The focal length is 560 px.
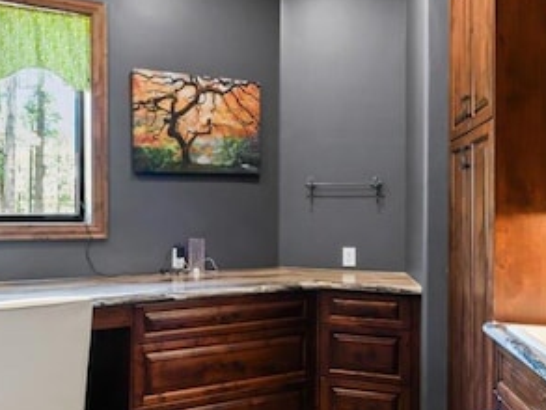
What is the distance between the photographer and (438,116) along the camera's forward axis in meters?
2.98

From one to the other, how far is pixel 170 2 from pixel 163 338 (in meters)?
2.02

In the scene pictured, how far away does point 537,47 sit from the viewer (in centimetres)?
224

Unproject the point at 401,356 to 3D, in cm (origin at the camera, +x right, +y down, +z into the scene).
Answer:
(63, 78, 306)

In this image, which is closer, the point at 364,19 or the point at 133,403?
the point at 133,403

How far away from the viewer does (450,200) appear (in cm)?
288

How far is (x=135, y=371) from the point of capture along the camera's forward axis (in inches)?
97.7

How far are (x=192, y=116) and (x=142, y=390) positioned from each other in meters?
1.67

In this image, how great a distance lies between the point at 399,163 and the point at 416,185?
0.44 metres

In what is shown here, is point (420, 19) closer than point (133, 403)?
No

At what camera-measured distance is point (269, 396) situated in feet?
9.68

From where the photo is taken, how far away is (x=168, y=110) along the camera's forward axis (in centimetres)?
332

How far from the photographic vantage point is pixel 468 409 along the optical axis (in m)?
2.52

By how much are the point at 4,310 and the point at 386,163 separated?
261 centimetres

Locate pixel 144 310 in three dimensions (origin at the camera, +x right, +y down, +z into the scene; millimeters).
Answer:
(-592, 483, 2505)

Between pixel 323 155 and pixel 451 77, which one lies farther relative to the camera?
pixel 323 155

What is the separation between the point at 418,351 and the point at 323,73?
1812 millimetres

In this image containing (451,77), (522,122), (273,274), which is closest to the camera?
(522,122)

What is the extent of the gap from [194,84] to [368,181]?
1.24 metres

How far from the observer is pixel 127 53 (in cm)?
320

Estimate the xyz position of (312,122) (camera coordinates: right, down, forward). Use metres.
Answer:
(0.22, -0.53, 3.82)

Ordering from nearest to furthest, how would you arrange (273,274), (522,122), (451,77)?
(522,122)
(451,77)
(273,274)

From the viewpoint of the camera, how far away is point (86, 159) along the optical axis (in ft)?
10.0
